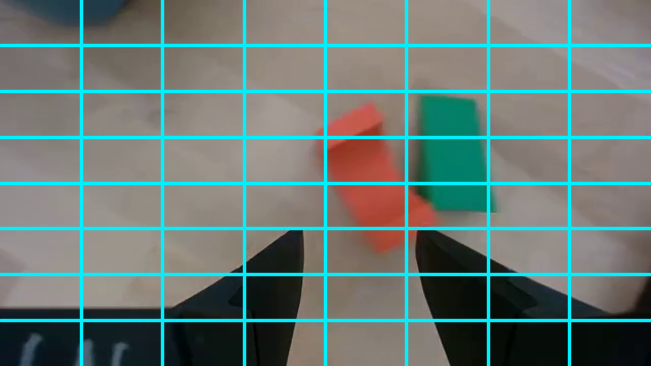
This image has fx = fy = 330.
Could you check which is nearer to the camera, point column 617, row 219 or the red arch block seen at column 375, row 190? For point column 617, row 219 versus the red arch block seen at column 375, row 190, closer to the camera is the red arch block seen at column 375, row 190.
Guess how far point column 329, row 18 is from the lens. Point column 329, row 18 appears at a camera distance of 6.8 inches.
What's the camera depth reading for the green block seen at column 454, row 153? The distance between the lens and the green block seen at column 454, row 153 is 6.1 inches.
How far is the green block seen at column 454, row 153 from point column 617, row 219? Taking depth into account, the green block seen at column 454, row 153 and point column 617, row 219 are 3.8 inches apart.
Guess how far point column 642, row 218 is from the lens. Along the camera's viewing axis, point column 642, row 218 is 6.5 inches out.
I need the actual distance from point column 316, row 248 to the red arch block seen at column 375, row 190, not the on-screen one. Taking depth into account, point column 316, row 248 and the red arch block seen at column 375, row 190 are 1.8 inches apart.
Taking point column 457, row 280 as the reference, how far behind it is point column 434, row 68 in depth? The depth gap between point column 457, row 280 and the farther point column 434, row 68 is 3.7 inches.
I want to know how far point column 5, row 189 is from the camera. The z-distance from the camera to point column 5, row 189 is 6.5 inches.
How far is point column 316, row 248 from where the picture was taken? In this image, the depth of point column 316, row 248 is roughly 6.5 inches.
